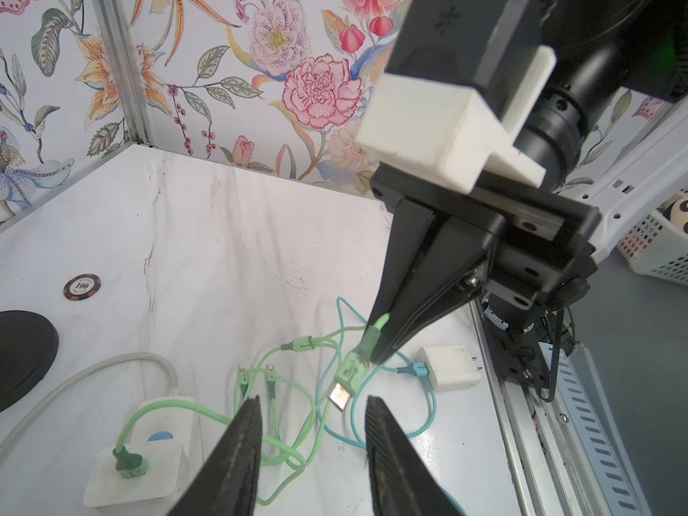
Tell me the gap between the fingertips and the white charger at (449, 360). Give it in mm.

Around 312 mm

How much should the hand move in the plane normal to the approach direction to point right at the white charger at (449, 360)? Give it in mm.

163 mm to the right and 182 mm down

